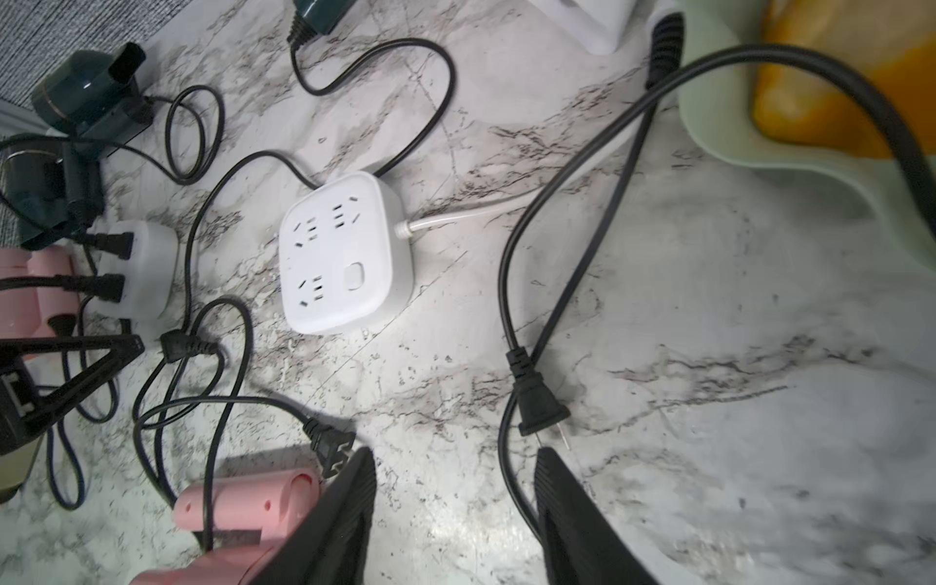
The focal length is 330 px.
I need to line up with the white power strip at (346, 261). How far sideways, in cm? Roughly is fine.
left 8
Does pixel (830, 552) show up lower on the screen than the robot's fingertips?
yes
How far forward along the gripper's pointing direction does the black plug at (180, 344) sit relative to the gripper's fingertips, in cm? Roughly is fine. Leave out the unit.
18
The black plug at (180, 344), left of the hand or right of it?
left
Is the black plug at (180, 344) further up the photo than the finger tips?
yes
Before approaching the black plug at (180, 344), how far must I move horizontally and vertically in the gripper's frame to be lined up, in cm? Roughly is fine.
left 26, down 10
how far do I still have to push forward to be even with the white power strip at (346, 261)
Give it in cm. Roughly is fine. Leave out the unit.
14
